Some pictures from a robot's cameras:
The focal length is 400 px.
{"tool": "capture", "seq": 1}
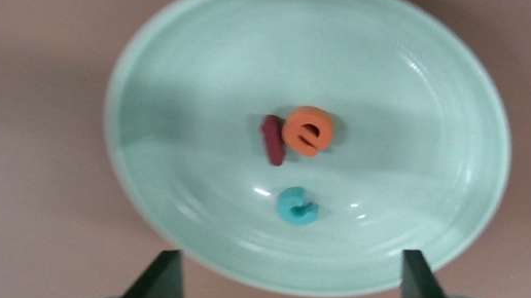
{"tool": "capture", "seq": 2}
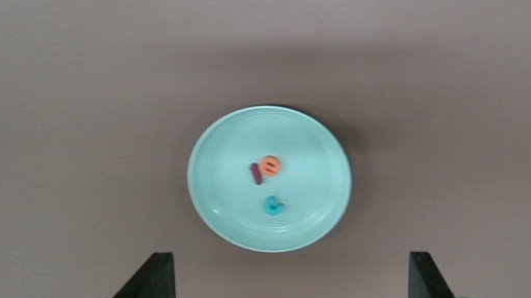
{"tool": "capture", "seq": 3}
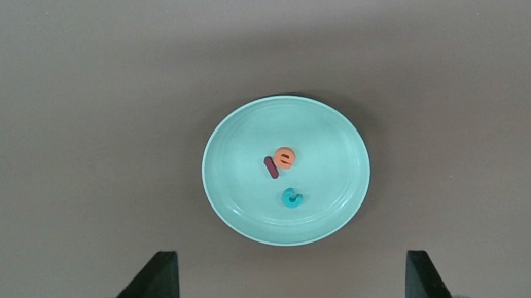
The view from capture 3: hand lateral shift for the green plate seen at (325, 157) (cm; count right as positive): +1.9
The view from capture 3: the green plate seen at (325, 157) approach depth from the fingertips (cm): 32.0
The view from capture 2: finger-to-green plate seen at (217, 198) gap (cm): 36.8
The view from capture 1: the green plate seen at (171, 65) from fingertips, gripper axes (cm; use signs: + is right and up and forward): [-6.0, +8.1, +3.3]
